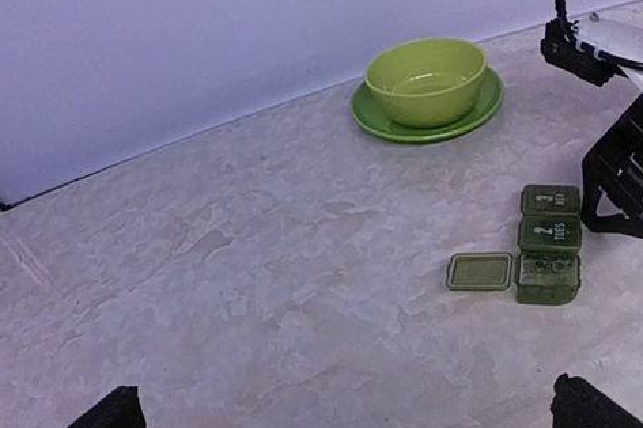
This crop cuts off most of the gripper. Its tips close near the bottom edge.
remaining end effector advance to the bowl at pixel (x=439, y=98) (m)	0.31
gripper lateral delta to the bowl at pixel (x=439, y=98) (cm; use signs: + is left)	-8
